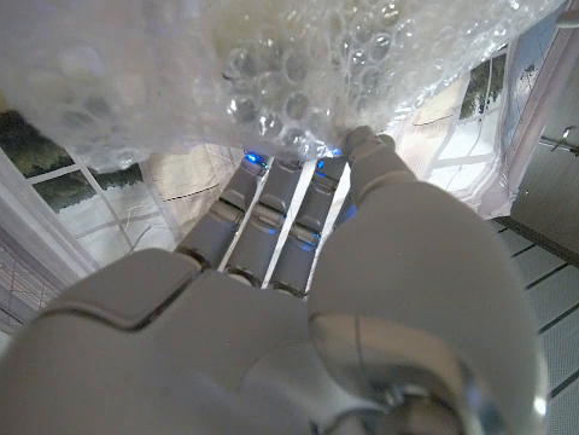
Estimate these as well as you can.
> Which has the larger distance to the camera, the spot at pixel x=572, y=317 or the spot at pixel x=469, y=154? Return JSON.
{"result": "spot at pixel x=572, y=317"}
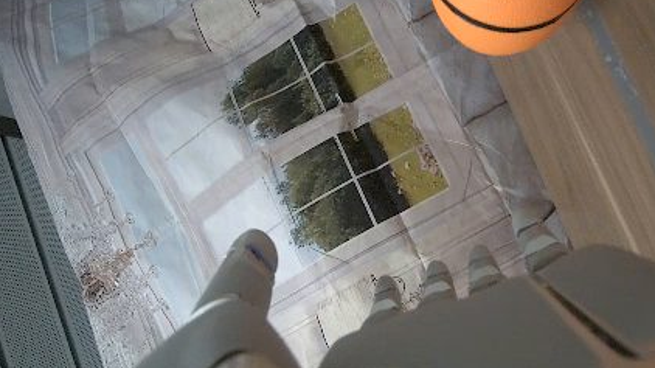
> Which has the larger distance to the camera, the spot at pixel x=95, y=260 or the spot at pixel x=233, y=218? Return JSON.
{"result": "spot at pixel x=95, y=260"}
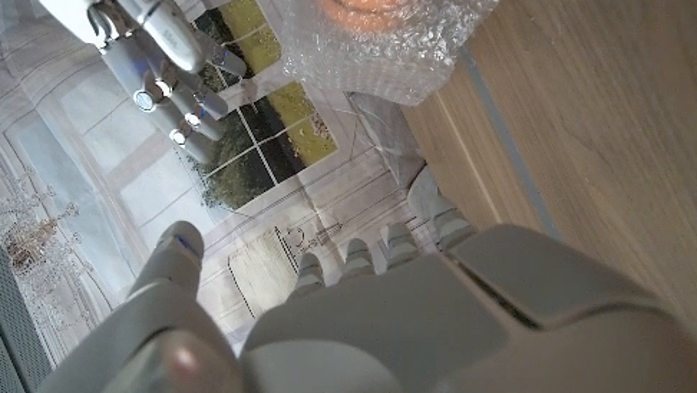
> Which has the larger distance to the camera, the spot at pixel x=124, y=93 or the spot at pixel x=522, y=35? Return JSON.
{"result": "spot at pixel x=124, y=93"}
